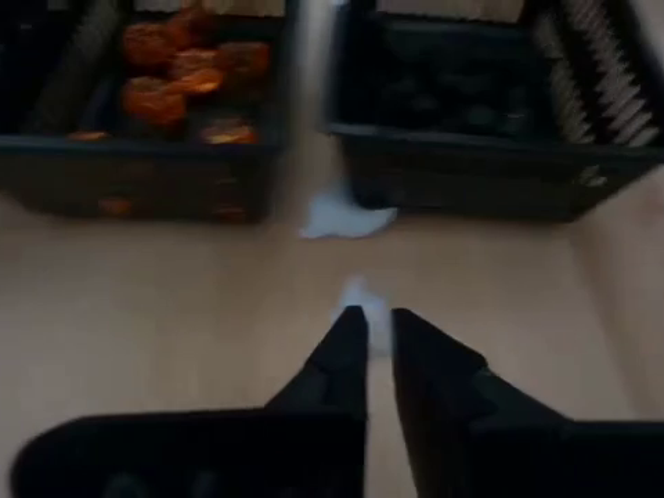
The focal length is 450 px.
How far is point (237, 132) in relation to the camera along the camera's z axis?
189mm

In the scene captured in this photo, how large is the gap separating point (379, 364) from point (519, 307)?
0.05 meters

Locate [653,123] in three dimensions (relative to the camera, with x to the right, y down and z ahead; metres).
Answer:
(0.101, -0.039, 0.135)

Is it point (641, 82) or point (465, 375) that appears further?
point (641, 82)

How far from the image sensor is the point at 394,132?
126 mm

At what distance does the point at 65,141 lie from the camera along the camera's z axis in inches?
4.94

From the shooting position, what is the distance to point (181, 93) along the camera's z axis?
201 millimetres

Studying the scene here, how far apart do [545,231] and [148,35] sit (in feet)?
0.66

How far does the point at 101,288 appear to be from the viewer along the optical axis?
0.524ft

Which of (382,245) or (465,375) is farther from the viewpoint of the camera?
(382,245)

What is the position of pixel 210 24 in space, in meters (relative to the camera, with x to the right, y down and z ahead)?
(-0.060, -0.112, 0.228)

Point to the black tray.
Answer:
[505, 139]

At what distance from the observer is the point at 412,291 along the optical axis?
0.16 m

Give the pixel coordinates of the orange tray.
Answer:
(116,132)

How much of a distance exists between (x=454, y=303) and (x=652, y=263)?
80 mm

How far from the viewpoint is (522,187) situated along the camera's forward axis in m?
0.14

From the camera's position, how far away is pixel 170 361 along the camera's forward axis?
0.14m

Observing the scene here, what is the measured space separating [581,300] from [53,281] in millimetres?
187
